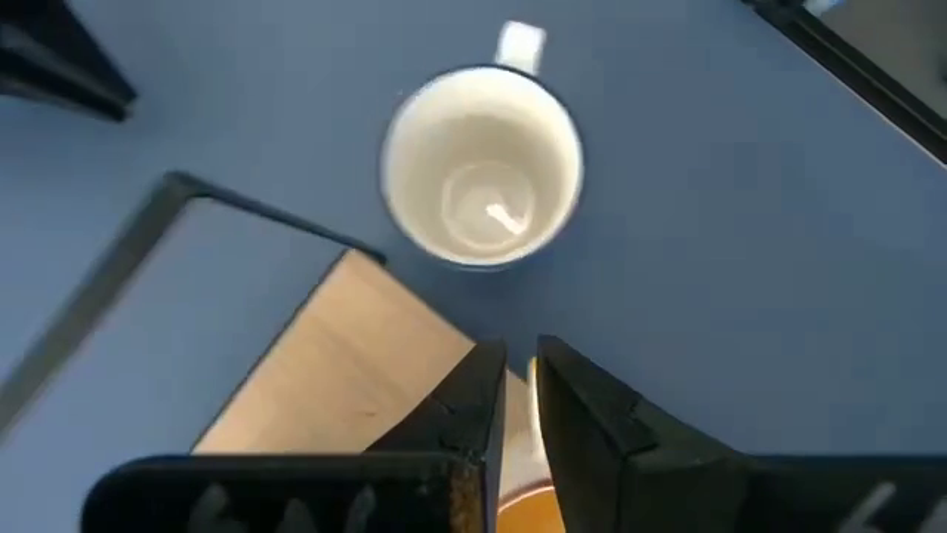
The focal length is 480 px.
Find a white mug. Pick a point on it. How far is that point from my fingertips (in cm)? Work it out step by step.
Where the fingertips would meet: at (522, 354), depth ≈ 11.0 cm
White mug: at (475, 206), depth ≈ 29.2 cm
Forward = object depth − fingertip depth = 29.2 − 11.0 = 18.2 cm
Right of the fingertips ≈ -1.1 cm
Down from the fingertips ≈ -5.8 cm
Straight-line distance = √(forward² + right² + down²) = √(18.2² + (-1.1)² + (-5.8)²) = 19.1 cm
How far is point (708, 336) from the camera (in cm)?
29.0
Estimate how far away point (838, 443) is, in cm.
28.5
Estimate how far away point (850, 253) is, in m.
0.289
